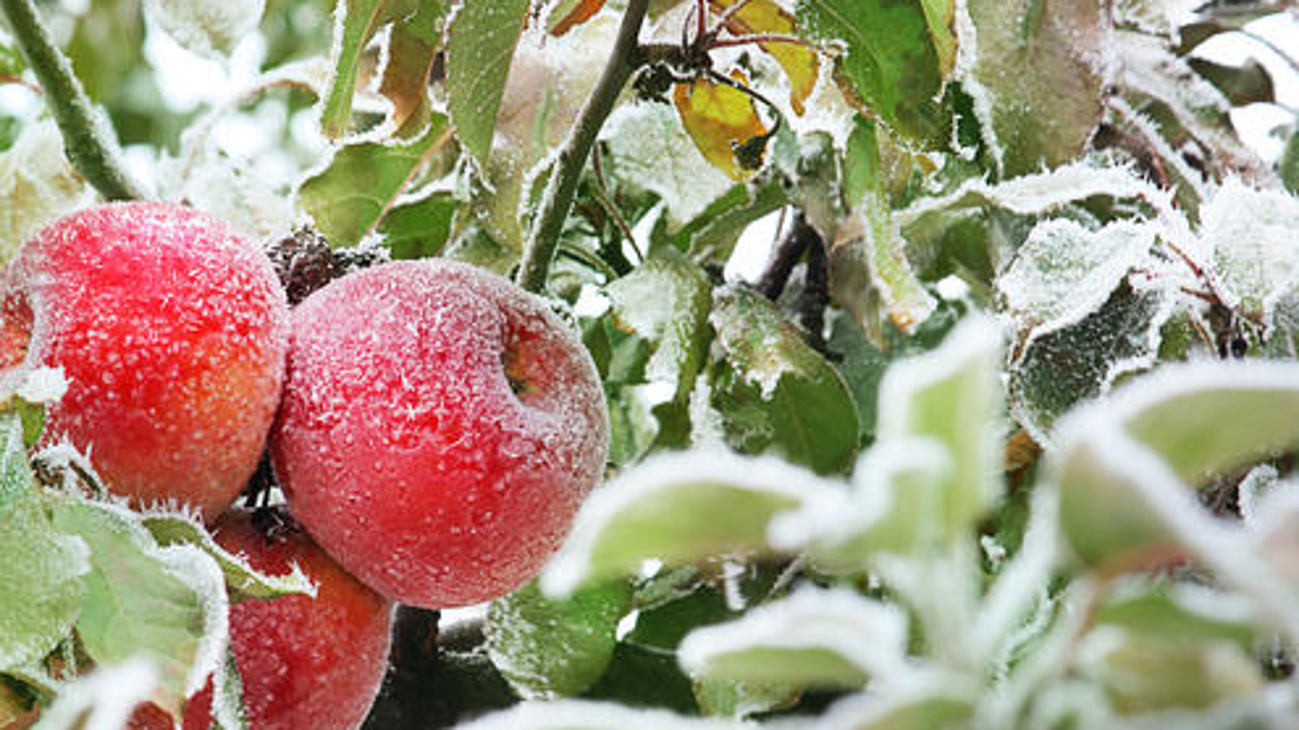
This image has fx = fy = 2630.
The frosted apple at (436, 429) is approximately 7.2 cm in width.
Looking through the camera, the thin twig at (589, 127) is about 57.2 cm away.
